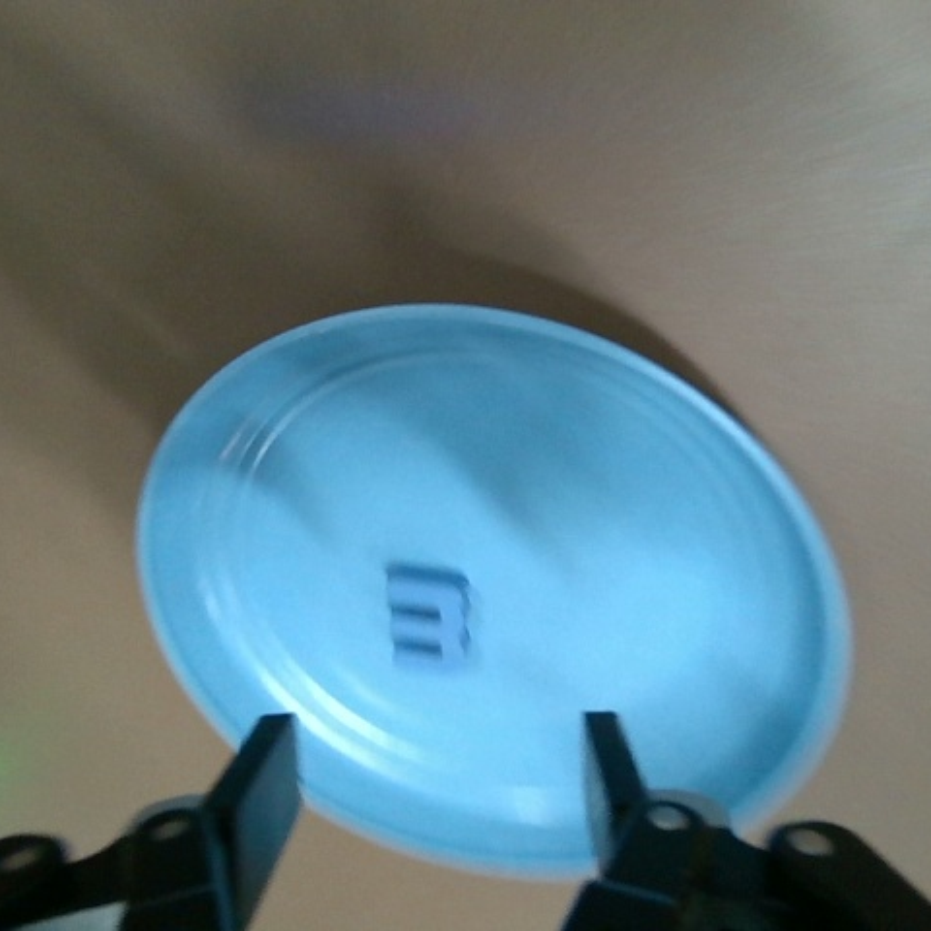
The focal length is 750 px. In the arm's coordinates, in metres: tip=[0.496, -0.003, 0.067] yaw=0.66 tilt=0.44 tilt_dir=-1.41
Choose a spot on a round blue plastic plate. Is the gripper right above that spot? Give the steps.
Round blue plastic plate: pixel (443, 532)
Spot straight below the gripper: (497, 570)
Error right in the image ≈ -0.015 m
Error up in the image ≈ 0.012 m
Image right, in the arm's axes = (cos(yaw), sin(yaw)) = (cos(0.66), sin(0.66)) = (0.790, 0.613)
Image up, in the arm's axes = (-sin(yaw), cos(yaw)) = (-0.613, 0.790)
Move = error right * image right + error up * image up = -0.015 * (0.790, 0.613) + 0.012 * (-0.613, 0.790) = (-0.019, 0.000) m
New position = tip + move = (0.496, -0.003) + (-0.019, 0.000) = (0.477, -0.003) m
Length of the move = sqrt((-0.019)^2 + 0.000^2) = 0.019 m
Lined up (within 0.02 m)? 0.019 < 0.02, so yes
